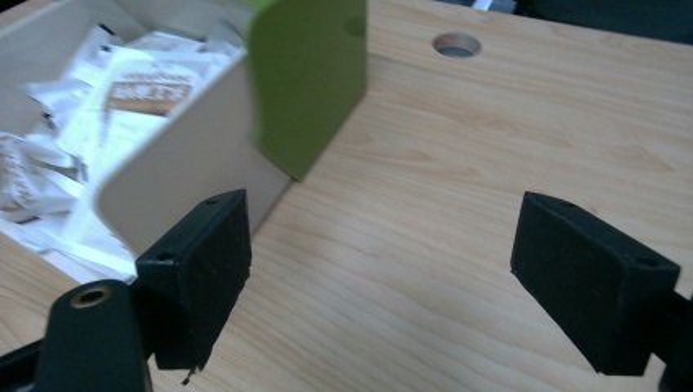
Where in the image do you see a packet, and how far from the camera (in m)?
<156, 82>, 0.191 m
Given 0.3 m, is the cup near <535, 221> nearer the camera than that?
I can't spot any cup.
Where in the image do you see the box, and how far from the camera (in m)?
<183, 155>, 0.153 m
